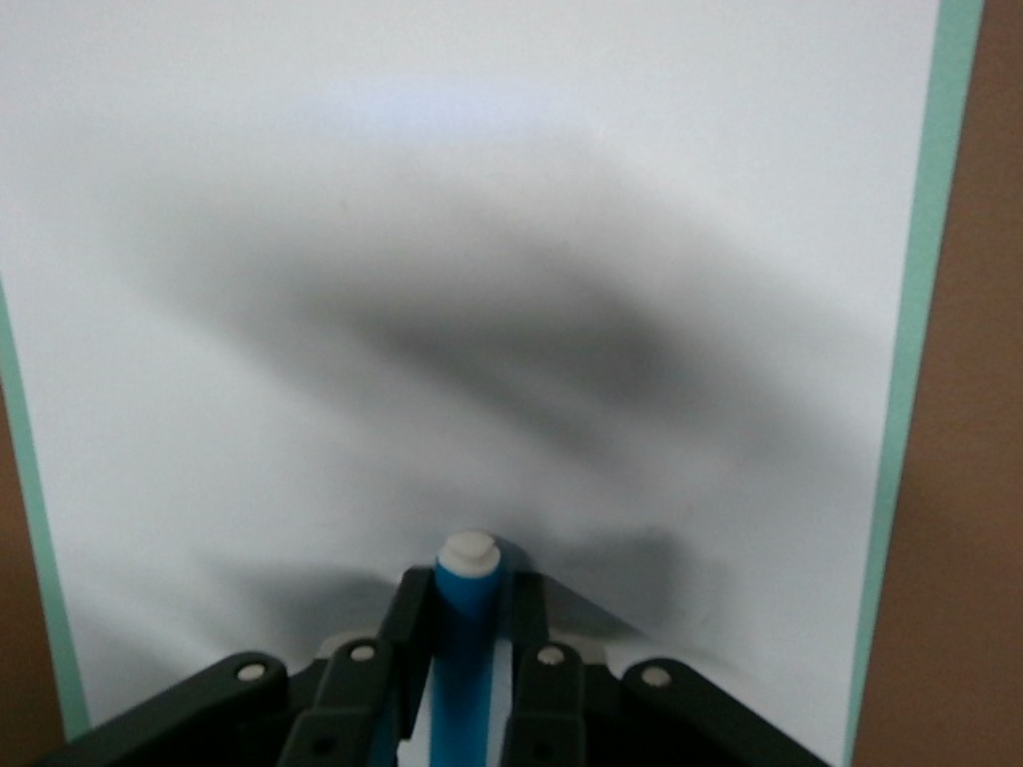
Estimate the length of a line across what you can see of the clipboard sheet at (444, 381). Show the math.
Real span ≈ 21.0 cm
Edge pixels: (24, 381), (887, 381)
Span in the image = 887 - 24 = 863 px
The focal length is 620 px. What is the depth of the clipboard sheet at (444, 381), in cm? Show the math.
Distance from the camera = focal length * real span / span in the image = 620 * 21.0 / 863 = 15.1 cm
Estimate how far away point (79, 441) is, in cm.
15.7
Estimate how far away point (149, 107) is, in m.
0.138
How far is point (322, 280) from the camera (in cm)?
14.4
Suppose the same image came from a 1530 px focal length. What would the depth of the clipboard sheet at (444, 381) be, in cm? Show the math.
Distance from the camera = focal length * real span / span in the image = 1530 * 21.0 / 863 = 37.2 cm
